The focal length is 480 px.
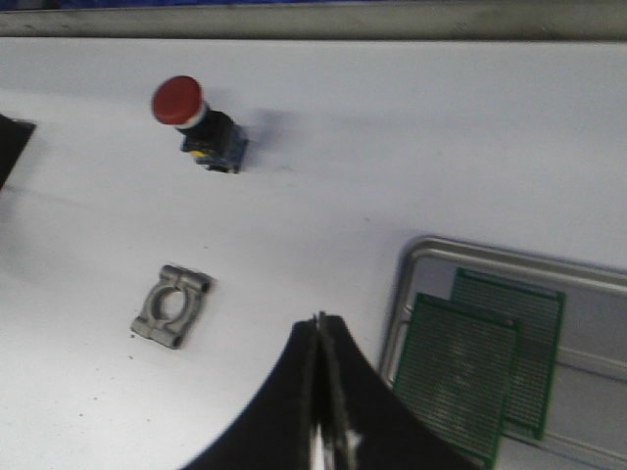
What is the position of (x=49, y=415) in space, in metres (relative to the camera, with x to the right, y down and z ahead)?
(-0.186, 0.137, 0.347)

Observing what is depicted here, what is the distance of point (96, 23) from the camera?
49.0 cm

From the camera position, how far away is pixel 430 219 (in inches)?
12.63

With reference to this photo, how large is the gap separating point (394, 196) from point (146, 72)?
28.0 cm

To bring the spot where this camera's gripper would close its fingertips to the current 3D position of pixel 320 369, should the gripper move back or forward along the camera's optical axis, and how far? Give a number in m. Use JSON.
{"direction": "back", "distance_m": 0.025}

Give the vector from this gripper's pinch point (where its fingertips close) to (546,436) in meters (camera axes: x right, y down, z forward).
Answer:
(0.119, 0.078, 0.136)

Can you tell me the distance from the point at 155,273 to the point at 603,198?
0.310 meters

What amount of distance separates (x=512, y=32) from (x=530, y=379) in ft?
0.777

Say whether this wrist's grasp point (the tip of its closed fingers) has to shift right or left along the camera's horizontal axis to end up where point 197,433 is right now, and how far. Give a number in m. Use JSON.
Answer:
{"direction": "left", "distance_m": 0.075}

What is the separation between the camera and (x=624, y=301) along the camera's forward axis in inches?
10.49

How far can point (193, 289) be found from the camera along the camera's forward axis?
0.342 m

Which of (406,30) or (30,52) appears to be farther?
(30,52)

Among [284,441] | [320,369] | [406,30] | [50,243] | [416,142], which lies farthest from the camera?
[50,243]

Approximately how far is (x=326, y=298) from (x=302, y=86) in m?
0.182

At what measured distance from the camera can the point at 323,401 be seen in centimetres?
9.4

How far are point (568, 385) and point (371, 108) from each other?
0.226 meters

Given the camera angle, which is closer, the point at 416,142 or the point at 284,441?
the point at 284,441

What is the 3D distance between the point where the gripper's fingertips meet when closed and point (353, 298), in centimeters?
20.2

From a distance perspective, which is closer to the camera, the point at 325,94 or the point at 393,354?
the point at 393,354

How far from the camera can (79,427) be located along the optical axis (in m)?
0.336

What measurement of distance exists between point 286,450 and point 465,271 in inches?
9.93

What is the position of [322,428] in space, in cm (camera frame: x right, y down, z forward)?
(0.2, 4.1, 9.8)

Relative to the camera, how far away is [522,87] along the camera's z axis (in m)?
0.338

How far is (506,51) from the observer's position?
13.87 inches

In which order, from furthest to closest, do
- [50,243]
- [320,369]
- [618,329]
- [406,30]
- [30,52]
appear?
[30,52] > [50,243] > [406,30] > [618,329] > [320,369]

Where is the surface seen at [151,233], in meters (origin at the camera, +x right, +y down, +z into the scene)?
(-0.127, 0.008, 0.386)

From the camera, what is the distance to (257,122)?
399 millimetres
